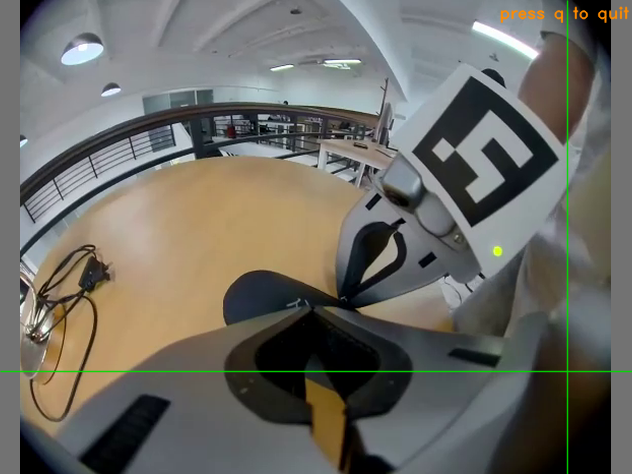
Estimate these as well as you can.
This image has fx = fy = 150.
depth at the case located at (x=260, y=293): 13 cm
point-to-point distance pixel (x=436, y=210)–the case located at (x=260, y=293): 15 cm
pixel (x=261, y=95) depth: 412 cm
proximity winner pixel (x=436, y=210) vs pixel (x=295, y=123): pixel (x=436, y=210)
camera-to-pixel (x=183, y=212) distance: 25 cm
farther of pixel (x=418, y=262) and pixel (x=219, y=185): pixel (x=219, y=185)
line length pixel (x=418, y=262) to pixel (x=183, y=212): 38 cm
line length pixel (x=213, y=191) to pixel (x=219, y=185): 4 cm
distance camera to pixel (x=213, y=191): 33 cm
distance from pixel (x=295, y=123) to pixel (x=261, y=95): 306 cm
